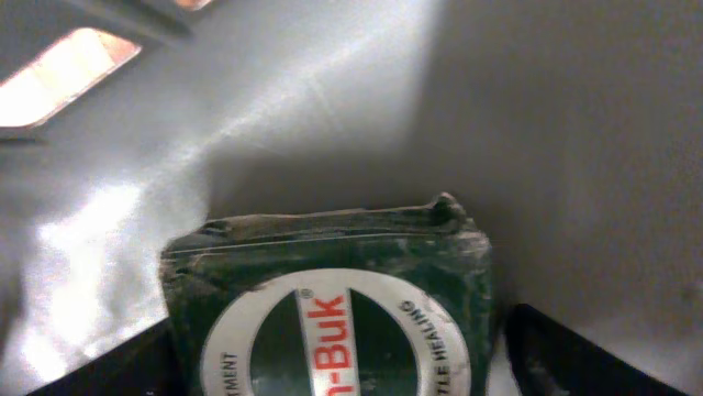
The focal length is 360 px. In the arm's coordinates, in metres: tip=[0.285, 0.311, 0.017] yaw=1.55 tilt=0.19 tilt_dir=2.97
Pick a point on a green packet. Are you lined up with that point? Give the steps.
Green packet: at (327, 303)
Spot straight below the gripper: (350, 325)
Offset right in the image: about -0.005 m
Offset up in the image: about 0.018 m
Image right, in the arm's axes = (cos(yaw), sin(yaw)) = (cos(1.55), sin(1.55)) = (0.021, 1.000)
Image up, in the arm's axes = (-sin(yaw), cos(yaw)) = (-1.000, 0.021)
Move = offset right * image right + offset up * image up = -0.005 * (0.021, 1.000) + 0.018 * (-1.000, 0.021) = (-0.018, -0.005) m
New position = tip + move = (0.285, 0.311) + (-0.018, -0.005) = (0.267, 0.306) m
Distance to move = sqrt((-0.018)^2 + (-0.005)^2) = 0.019 m
Lined up (within 0.02 m)? 0.019 < 0.02, so yes
